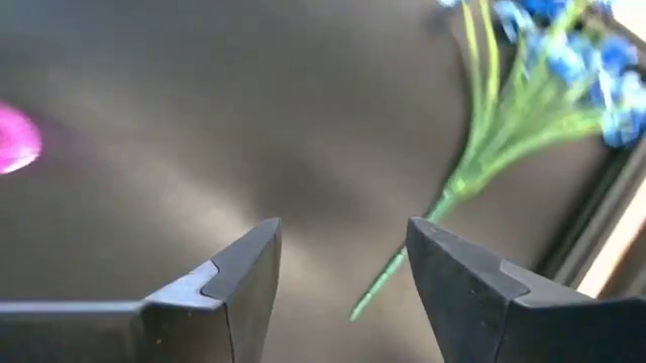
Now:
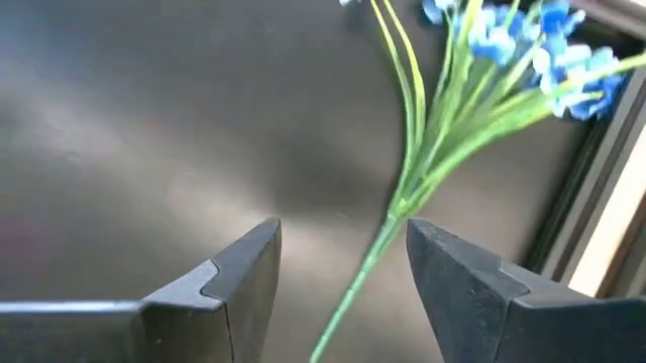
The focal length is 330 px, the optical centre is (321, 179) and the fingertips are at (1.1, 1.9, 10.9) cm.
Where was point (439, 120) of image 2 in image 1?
[504, 119]
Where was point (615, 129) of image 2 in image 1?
[636, 160]
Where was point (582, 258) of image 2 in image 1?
[592, 266]
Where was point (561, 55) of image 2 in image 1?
[620, 84]
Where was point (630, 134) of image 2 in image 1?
out of view
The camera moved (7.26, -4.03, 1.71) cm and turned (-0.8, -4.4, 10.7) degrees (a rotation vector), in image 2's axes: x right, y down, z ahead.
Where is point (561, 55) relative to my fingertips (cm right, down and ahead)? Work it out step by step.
In image 1: (620, 84)
Lens distortion: small
With the camera's turn undone = (620, 84) rotated by (0.8, 4.4, -10.7) degrees = (645, 11)
Disparity in x = 645 − 561 = 84 px
Pixels from centre = 645 − 321 = 324 px
Depth = (focal length × move right − pixels from centre × move ahead) ÷ disparity = (330 × 7.26 − 324 × 1.71) ÷ 84 = (2395.8 − 554.04) ÷ 84 = 1841.76 ÷ 84 = 21.9 cm
Right of the camera ≈ 16.2 cm
Down from the camera ≈ -8.4 cm
Offset = (right, down, depth) − fingertips = (16.2, -8.4, 21.9) − (1.1, 1.9, 10.9) = (15.1, -10.3, 11.0) cm
Between the fingers? no
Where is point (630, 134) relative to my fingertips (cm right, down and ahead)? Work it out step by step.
In image 1: out of view, so can't triangulate
Estimated depth ≈ 21.8 cm
Right of the camera ≈ 20.7 cm
Down from the camera ≈ -3.0 cm
Offset = (right, down, depth) − fingertips = (20.7, -3.0, 21.8) − (1.1, 1.9, 10.9) = (19.6, -4.9, 10.9) cm
Between the fingers? no
